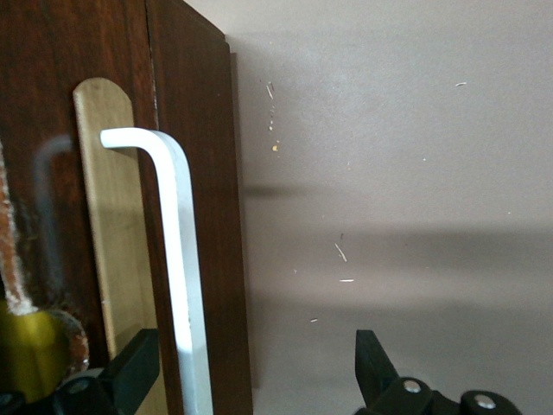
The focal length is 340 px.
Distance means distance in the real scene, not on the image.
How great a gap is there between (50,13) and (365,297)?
0.259 metres

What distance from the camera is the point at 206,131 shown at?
226 mm

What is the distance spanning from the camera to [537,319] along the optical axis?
9.41 inches

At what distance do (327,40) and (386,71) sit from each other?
0.166 ft

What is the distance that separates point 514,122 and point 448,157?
0.046 meters

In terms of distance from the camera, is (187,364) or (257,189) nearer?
(187,364)

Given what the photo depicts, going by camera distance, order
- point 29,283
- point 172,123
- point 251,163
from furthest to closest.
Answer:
point 251,163 > point 172,123 > point 29,283

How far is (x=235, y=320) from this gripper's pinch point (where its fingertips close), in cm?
11.9

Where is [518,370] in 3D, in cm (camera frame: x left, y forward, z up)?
(-17.9, 24.8, -11.9)

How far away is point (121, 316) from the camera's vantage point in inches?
5.40

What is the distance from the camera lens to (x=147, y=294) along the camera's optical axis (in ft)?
0.499

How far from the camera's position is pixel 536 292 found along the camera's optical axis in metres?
0.237

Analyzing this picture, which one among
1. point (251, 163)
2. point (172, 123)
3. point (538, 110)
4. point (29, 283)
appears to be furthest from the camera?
point (251, 163)

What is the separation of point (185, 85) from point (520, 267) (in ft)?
0.849

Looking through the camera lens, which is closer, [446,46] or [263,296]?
[446,46]

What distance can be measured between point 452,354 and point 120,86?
0.946 feet

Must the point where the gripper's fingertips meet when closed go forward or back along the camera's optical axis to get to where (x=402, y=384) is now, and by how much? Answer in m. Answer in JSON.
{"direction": "back", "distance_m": 0.060}

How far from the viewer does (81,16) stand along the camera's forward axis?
127 mm

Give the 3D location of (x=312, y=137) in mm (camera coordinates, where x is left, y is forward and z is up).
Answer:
(-26, 265, 59)

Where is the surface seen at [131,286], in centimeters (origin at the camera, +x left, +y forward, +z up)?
(6.3, 14.3, -3.2)

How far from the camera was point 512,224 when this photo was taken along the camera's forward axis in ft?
0.768

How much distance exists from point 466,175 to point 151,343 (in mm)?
226

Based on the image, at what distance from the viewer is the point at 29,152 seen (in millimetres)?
107

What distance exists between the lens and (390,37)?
237mm

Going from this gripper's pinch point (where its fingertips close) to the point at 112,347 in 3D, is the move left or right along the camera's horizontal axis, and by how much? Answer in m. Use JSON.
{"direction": "left", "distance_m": 0.057}

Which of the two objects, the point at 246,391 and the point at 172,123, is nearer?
the point at 172,123

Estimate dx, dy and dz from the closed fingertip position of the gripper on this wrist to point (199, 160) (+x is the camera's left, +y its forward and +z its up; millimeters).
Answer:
(41, 51, 95)
